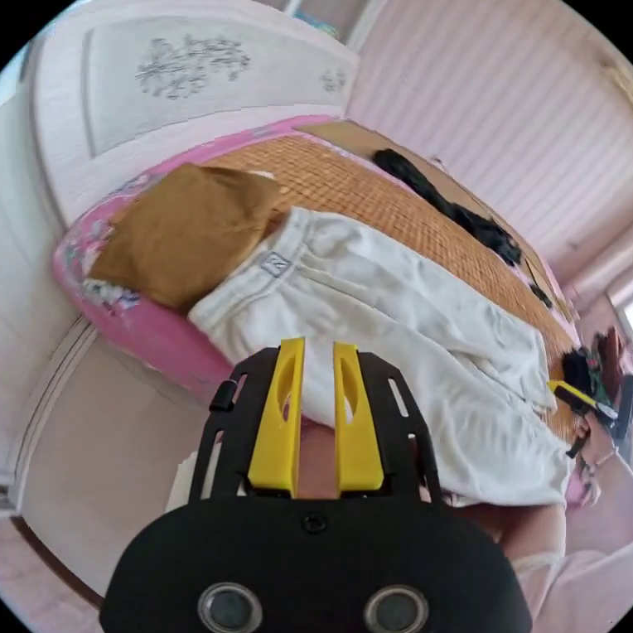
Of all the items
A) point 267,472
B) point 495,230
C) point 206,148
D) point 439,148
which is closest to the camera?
point 267,472

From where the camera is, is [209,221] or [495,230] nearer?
[209,221]

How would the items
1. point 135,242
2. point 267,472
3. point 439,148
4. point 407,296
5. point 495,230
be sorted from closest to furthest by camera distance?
point 267,472
point 135,242
point 407,296
point 495,230
point 439,148

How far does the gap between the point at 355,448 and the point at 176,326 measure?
1.179ft

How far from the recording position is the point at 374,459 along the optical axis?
0.062m

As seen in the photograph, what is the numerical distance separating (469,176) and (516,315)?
167.6 centimetres

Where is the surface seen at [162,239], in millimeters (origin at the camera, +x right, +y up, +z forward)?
(-257, 134, 333)

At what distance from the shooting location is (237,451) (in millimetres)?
63

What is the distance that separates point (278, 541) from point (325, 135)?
1.528 m

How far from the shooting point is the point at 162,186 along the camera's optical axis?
0.379 meters

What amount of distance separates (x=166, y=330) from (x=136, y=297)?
0.305ft

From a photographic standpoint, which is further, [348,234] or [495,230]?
[495,230]

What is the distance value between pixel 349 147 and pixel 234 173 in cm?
96.7

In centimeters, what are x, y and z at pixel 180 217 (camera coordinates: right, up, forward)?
(-24.6, 18.3, 36.4)

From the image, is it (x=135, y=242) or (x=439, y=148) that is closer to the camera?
(x=135, y=242)

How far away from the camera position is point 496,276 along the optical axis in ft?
2.781

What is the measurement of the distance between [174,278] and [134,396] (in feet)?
2.277

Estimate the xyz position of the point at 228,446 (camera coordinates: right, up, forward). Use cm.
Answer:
(-2.9, -4.1, 6.4)

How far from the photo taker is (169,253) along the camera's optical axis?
12.90 inches

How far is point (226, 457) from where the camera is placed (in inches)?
2.41

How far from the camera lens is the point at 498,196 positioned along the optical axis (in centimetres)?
163.1

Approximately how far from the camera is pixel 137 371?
2.415ft

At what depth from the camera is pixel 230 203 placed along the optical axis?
419 millimetres
